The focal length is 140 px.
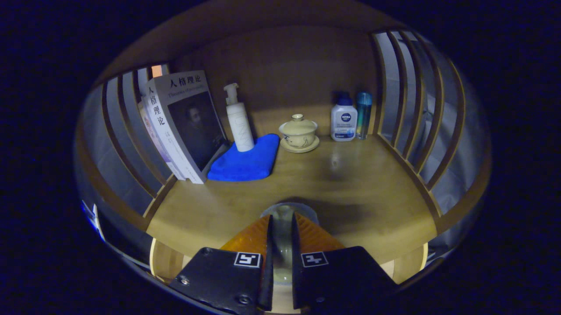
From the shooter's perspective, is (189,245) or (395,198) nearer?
(189,245)

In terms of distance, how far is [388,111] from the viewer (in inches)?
9.58

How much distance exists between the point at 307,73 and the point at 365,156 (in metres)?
0.243

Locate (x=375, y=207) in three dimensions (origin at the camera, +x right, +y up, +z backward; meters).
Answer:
(0.136, -0.082, -0.166)

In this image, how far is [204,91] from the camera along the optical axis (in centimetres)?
26.0

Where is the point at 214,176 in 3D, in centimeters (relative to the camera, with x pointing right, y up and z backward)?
(-14.2, -3.9, -26.2)

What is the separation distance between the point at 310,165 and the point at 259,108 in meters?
0.191

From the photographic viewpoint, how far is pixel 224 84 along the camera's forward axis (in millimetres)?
265

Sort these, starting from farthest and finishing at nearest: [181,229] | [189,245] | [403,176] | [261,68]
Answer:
[261,68] > [403,176] > [181,229] > [189,245]

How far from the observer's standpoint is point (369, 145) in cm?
30.5

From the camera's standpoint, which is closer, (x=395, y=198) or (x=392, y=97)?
(x=395, y=198)

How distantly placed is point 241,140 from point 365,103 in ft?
0.988

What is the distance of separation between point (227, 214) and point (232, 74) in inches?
12.97

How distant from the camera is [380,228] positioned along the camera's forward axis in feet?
0.442

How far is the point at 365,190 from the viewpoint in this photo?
19.8 centimetres

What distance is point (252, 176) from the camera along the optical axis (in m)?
0.254

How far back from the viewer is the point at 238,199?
22.0 centimetres
